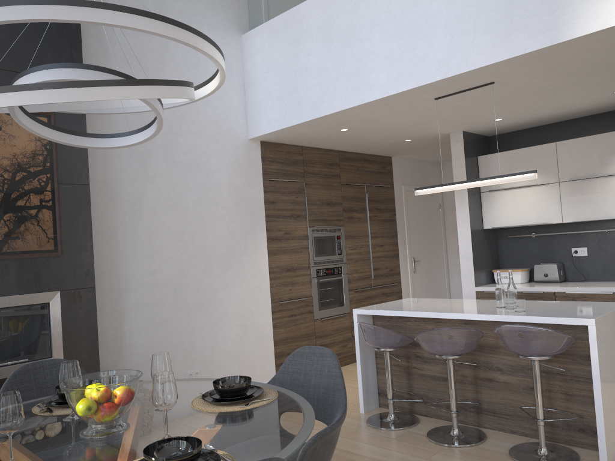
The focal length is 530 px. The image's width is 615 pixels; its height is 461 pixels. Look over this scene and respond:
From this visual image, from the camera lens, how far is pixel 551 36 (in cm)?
323

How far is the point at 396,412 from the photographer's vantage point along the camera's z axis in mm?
4263

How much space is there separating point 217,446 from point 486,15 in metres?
3.16

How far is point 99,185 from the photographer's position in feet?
13.8

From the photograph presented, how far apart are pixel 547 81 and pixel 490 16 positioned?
843 millimetres

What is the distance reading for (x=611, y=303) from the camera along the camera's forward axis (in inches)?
145

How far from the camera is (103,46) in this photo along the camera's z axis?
4.30 metres

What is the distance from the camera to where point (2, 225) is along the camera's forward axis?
3.38 m

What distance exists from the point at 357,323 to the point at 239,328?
4.49 ft

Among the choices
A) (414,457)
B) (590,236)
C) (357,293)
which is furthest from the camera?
(357,293)

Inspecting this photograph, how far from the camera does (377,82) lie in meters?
4.16

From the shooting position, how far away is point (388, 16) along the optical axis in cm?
407

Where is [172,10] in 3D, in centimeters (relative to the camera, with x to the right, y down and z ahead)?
(-122, -198, 478)

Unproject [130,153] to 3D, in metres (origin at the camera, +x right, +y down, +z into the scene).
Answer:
(-1.46, -0.63, 4.40)

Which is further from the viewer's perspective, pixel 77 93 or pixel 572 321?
pixel 572 321

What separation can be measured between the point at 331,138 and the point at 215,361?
2.50 m

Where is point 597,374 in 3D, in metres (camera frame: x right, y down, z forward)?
(1.68, 0.83, 3.09)

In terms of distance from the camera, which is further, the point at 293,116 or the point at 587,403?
the point at 293,116

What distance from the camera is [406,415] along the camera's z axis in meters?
4.17

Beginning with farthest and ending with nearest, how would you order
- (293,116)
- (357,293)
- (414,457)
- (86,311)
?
(357,293)
(293,116)
(86,311)
(414,457)

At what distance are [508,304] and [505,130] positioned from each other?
2687mm

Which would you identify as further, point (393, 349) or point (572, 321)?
point (393, 349)

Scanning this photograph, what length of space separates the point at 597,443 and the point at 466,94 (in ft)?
8.57
